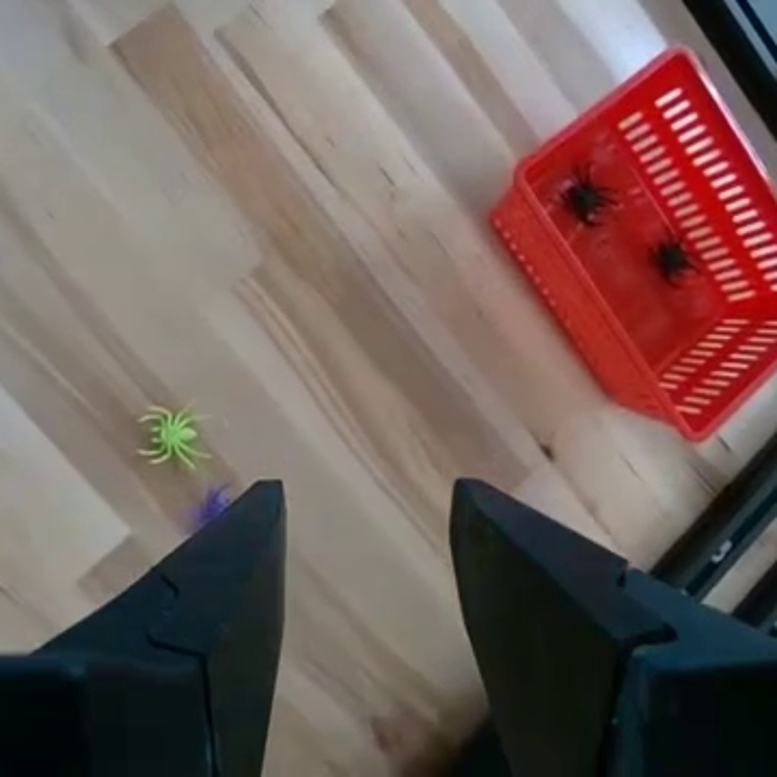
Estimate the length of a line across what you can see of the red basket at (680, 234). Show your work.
Actual span ~ 11.7 cm
Opposite edges: (563, 329), (771, 187)
Apparent span = sqrt((771 - 563)**2 + (329 - 187)**2) = 252 px
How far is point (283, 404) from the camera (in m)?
0.33
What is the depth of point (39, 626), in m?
0.31
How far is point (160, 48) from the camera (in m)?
0.32
